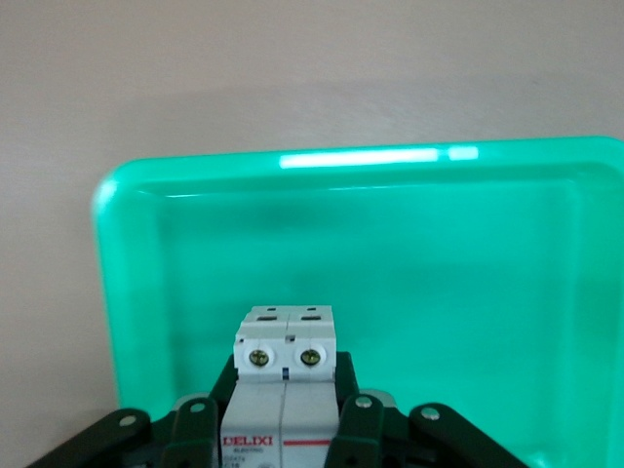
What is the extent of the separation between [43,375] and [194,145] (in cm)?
21.4

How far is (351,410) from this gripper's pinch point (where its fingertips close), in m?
0.057

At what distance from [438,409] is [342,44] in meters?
0.220

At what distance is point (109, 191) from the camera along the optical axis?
23.0 centimetres

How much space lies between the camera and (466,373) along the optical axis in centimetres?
27.2

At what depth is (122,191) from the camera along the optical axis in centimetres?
23.3

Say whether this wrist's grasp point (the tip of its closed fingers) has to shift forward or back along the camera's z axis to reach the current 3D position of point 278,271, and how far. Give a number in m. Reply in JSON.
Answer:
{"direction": "forward", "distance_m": 0.103}

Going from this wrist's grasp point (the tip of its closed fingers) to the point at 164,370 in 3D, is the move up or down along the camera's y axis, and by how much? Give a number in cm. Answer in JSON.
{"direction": "down", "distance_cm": 3.9}

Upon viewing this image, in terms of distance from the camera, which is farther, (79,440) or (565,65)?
(565,65)

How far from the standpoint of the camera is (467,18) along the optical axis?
0.236m

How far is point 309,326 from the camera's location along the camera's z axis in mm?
146

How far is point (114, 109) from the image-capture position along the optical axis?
0.254 m

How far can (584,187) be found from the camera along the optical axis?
0.240 m

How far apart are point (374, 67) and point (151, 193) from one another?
0.550 feet

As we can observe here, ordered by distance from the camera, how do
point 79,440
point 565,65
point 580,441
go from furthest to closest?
point 580,441, point 565,65, point 79,440

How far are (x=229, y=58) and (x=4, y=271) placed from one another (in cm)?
22.7

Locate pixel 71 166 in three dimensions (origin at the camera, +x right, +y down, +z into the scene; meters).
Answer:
(-0.170, -0.049, 0.262)

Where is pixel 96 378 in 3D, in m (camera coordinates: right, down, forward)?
(-0.167, 0.110, 0.286)

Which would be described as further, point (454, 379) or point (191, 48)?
point (454, 379)

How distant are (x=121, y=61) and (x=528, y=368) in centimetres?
35.4

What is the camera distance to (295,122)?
0.822 feet

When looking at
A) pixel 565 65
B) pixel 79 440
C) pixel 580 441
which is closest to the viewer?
pixel 79 440

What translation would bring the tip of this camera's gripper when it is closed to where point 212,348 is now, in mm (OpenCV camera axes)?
(-65, 24, 114)

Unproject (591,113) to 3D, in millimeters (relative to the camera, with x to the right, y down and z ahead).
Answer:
(179, -79, 242)

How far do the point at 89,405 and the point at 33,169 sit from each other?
0.597 feet

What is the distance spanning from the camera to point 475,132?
0.809 feet

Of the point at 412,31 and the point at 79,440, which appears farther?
the point at 412,31
